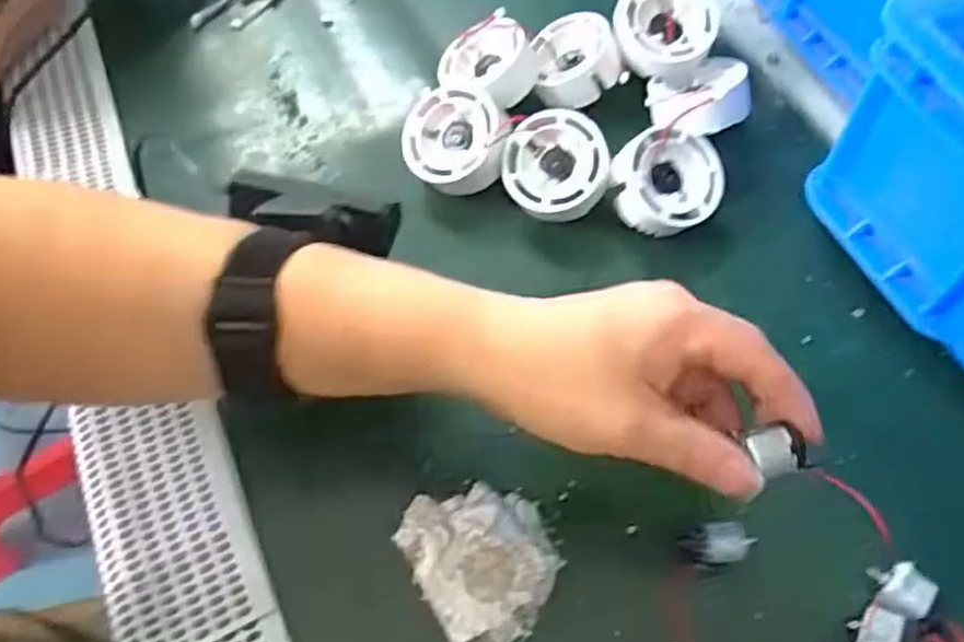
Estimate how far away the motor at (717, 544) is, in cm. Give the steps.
Edges: (685, 552), (753, 537)
Real size: about 2.8 cm
Size in the image = sqrt((753 - 685)^2 + (552 - 537)^2) = 70 px
Focal length: about 780 px
Distance from the camera = focal length * real size / size in the image = 780 * 2.8 / 70 = 31.2 cm
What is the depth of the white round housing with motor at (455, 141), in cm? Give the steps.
Edges: (401, 130), (509, 130)
Real size: about 5.9 cm
Size in the image = 509 - 401 = 108 px
Distance from the camera = focal length * real size / size in the image = 780 * 5.9 / 108 = 42.6 cm
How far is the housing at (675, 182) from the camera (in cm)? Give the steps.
Edges: (612, 182), (725, 182)
Real size: about 6.0 cm
Size in the image = 725 - 612 = 113 px
Distance from the camera = focal length * real size / size in the image = 780 * 6.0 / 113 = 41.4 cm
